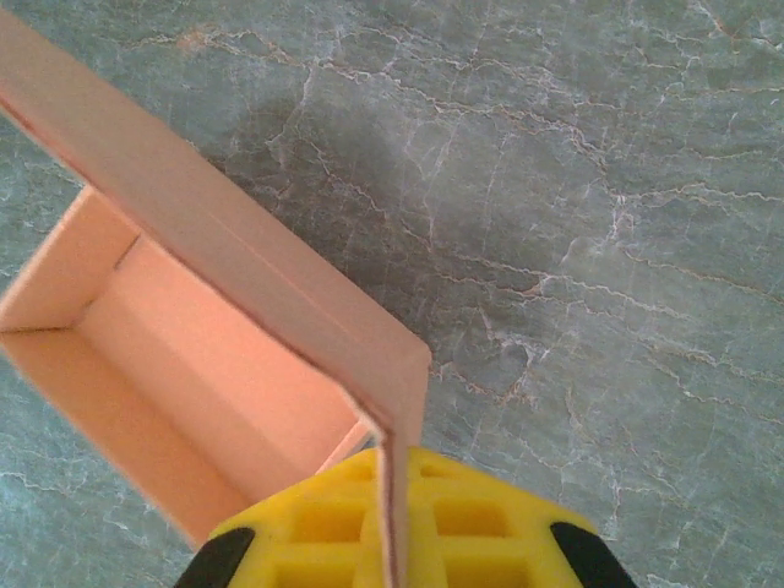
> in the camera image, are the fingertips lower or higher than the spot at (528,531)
Higher
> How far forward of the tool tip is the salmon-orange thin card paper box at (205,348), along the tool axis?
12.4 centimetres
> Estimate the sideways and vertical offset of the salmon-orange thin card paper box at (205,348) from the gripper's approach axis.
Left: 9.2 centimetres, down: 5.2 centimetres
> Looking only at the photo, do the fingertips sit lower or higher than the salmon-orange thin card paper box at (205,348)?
Lower
